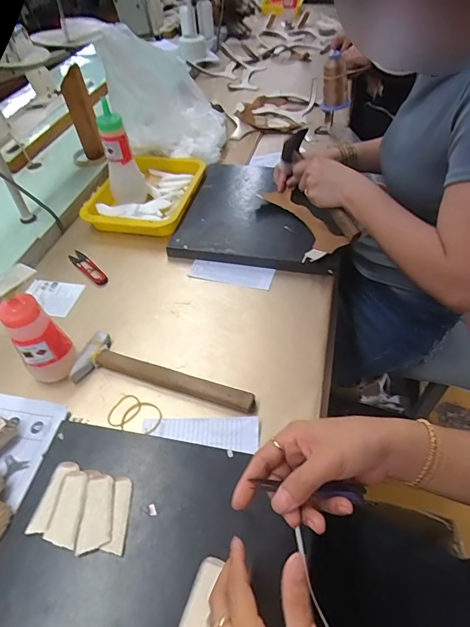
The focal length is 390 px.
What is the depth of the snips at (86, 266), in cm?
69.3
